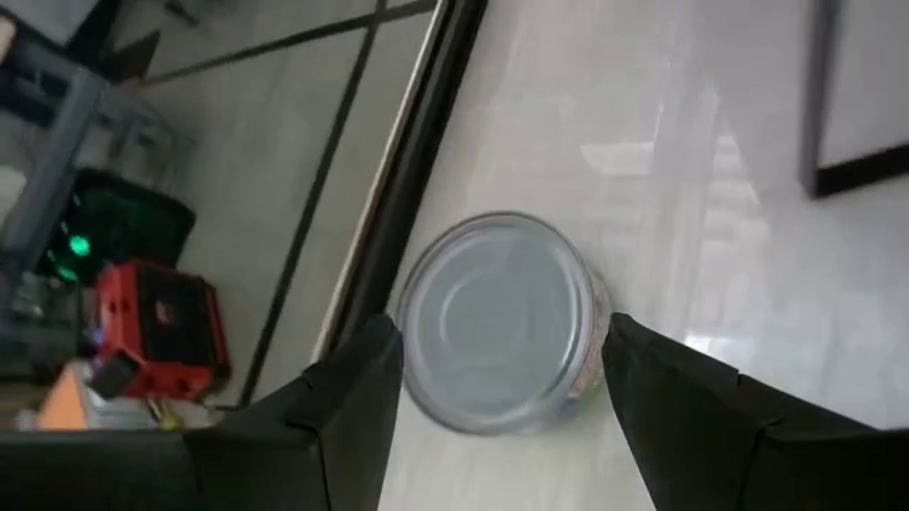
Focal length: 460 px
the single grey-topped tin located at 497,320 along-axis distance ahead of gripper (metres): 0.058
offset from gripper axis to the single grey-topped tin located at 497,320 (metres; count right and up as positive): 0.004, -0.024
